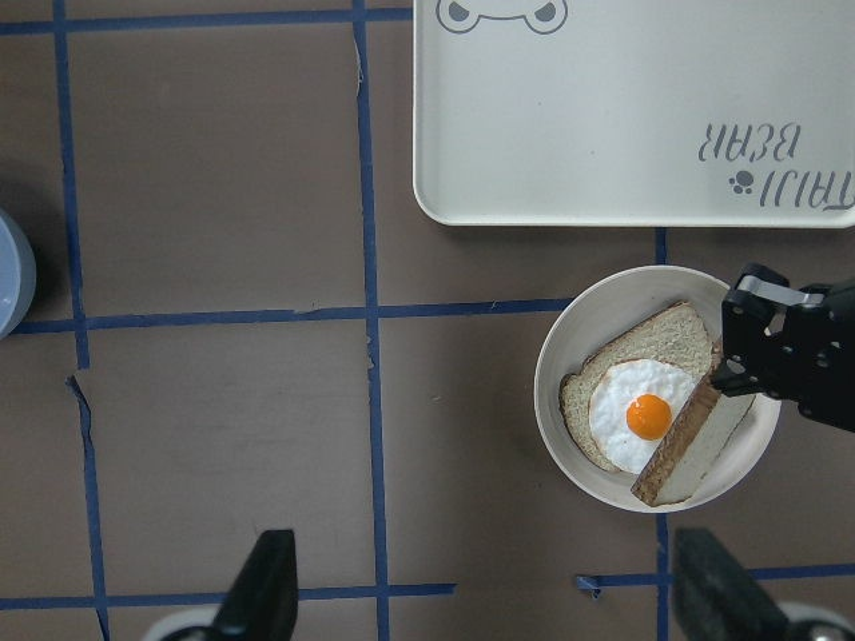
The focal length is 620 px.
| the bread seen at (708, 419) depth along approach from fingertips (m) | 0.24 |
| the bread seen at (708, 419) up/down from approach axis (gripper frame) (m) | down: 0.03 |
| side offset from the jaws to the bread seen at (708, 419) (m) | right: 0.16 |
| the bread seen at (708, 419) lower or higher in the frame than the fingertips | higher |
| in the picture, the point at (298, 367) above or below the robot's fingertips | above |
